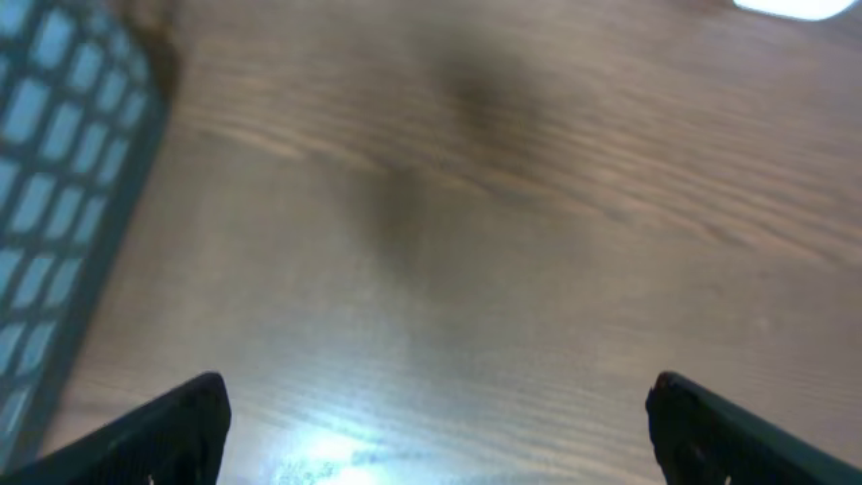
- To center the gripper on the grey plastic basket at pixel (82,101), go left or right?
a. right b. left
- b
- My hand camera: how far up or down to the grey plastic basket from my aim?
a. up by 40 mm b. down by 40 mm
- a
- distance from camera to the grey plastic basket?
a. 426 mm b. 217 mm
- b
